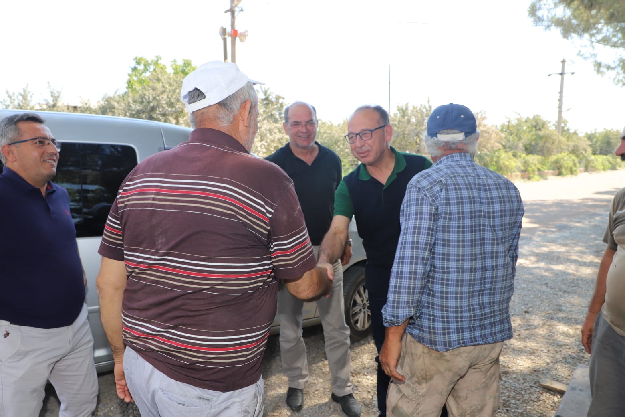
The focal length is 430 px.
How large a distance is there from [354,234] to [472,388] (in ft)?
7.55

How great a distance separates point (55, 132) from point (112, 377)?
7.07 ft

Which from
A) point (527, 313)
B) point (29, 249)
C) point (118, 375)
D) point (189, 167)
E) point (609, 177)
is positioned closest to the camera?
point (189, 167)

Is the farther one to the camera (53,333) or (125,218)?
(53,333)

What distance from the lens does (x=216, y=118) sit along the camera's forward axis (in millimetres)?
1505

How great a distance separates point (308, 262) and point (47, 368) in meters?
1.74

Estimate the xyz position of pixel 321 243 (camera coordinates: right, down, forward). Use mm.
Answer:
(59, 230, 2764)

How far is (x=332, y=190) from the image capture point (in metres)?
3.56

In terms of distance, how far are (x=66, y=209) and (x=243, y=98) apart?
5.54 feet

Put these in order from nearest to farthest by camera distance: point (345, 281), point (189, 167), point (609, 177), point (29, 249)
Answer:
point (189, 167) < point (29, 249) < point (345, 281) < point (609, 177)

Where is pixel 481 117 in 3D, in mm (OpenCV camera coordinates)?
(11931, -6440, 30062)

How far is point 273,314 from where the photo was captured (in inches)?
62.6

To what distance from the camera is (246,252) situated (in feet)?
4.61

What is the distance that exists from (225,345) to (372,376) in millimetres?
2669

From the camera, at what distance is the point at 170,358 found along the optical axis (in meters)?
1.47

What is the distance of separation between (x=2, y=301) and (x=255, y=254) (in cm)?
161

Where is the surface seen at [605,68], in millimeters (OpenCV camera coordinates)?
(7156, -3414, 10375)

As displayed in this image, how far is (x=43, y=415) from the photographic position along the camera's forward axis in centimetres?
313

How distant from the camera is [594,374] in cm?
221

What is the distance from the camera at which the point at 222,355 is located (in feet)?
4.76

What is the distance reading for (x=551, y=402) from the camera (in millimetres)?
3326

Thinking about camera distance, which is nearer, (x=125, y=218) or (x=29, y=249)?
(x=125, y=218)

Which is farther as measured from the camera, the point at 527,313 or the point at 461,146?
the point at 527,313
